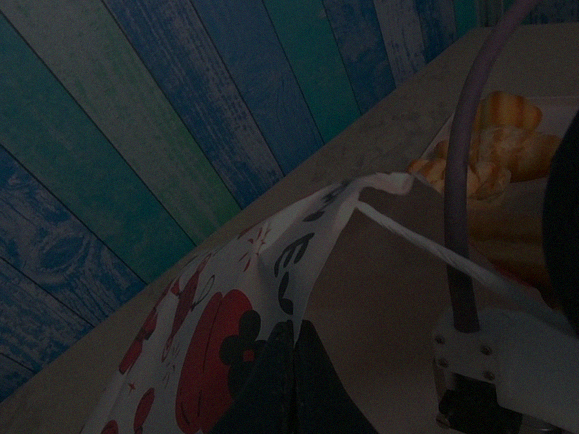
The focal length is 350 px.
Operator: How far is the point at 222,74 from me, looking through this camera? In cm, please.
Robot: 50.2 cm.
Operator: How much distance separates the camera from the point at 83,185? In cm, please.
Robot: 45.7 cm.
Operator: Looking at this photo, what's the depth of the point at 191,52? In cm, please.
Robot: 47.1 cm.
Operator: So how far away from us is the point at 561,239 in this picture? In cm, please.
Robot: 6.5 cm.
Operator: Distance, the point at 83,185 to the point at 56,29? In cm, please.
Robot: 18.1 cm.
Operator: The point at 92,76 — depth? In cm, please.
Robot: 42.2 cm.
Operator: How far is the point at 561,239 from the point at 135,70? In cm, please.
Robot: 49.1 cm.
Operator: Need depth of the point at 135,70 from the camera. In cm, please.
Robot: 44.4 cm.
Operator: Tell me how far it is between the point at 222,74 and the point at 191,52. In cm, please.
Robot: 5.0 cm.
